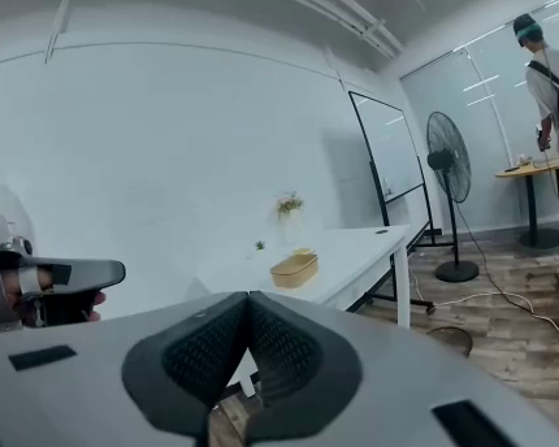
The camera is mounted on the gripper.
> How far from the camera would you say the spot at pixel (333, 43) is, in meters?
About 1.936 m.
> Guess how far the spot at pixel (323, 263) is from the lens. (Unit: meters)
I'd say 0.771 m.
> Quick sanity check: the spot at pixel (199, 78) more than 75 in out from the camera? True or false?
False
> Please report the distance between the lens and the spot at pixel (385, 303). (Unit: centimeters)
It's roughly 159.5 cm from the lens.
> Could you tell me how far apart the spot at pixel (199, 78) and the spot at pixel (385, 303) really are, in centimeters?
The distance is about 217.7 cm.
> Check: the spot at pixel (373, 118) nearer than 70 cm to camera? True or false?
False
